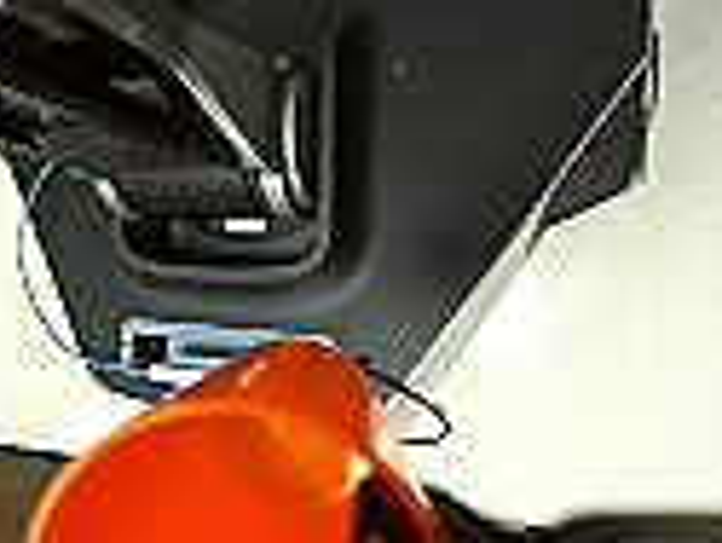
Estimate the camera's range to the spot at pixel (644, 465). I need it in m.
approx. 0.693 m
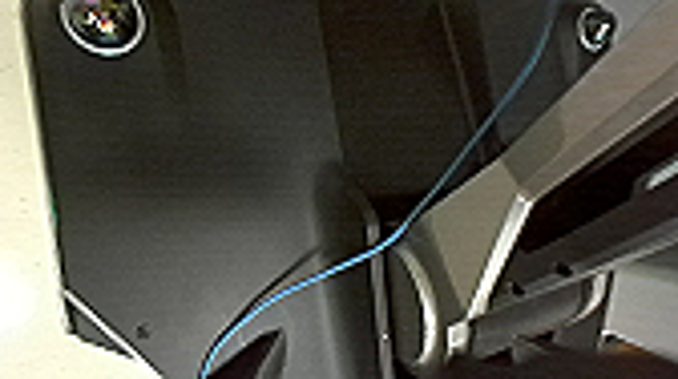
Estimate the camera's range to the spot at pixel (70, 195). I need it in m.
approx. 0.263 m
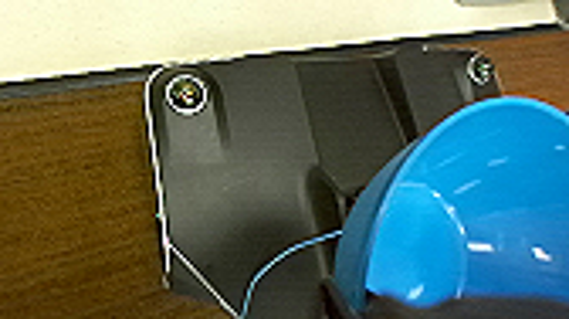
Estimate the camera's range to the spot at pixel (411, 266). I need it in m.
approx. 0.185 m
